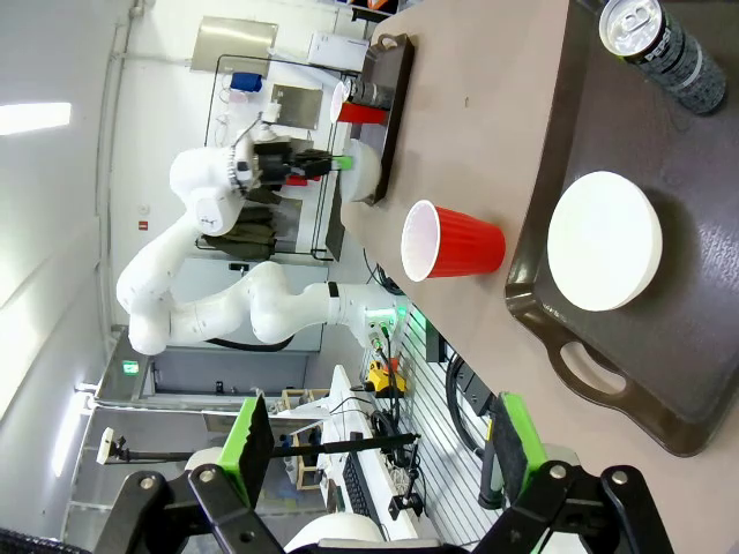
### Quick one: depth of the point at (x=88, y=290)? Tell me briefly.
Roughly 3.45 meters.

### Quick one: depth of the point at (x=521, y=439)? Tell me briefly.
Roughly 0.11 meters.

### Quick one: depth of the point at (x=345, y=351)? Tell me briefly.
Roughly 4.05 meters.

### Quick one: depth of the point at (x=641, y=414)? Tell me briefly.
Roughly 0.28 meters.

